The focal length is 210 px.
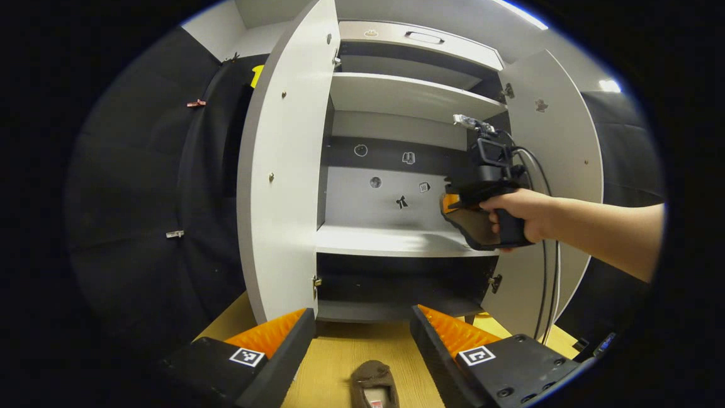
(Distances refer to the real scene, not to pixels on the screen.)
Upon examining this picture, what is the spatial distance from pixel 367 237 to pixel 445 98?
1.672ft

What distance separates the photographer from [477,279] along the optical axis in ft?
1.64

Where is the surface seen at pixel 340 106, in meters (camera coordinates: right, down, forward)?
(-0.075, -0.391, 0.627)

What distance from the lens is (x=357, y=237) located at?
0.50m

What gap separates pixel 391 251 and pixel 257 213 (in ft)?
1.04

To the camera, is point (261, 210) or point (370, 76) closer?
point (261, 210)

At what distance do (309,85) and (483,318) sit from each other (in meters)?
0.89

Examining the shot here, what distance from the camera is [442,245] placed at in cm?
47.0

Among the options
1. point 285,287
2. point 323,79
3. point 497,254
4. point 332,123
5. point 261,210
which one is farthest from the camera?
point 332,123

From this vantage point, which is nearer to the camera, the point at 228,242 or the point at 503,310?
the point at 503,310

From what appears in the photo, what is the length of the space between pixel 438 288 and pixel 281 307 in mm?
535

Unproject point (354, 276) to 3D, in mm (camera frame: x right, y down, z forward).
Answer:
(-27, 281, 651)

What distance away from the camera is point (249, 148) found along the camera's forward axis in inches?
5.60

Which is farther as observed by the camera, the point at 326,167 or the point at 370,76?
the point at 326,167

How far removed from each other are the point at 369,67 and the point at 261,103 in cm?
63.7

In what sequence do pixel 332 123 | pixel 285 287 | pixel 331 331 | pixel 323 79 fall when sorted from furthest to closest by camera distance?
pixel 332 123 → pixel 331 331 → pixel 323 79 → pixel 285 287

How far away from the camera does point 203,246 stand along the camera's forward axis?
2.498 feet

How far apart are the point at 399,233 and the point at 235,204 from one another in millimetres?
786

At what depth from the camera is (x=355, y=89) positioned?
497 millimetres

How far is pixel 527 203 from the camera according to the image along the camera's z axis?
0.614ft

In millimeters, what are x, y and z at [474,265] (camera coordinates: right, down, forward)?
(357, 215, 539)

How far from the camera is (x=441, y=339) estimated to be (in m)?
0.08

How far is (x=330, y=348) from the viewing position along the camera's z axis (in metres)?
0.41
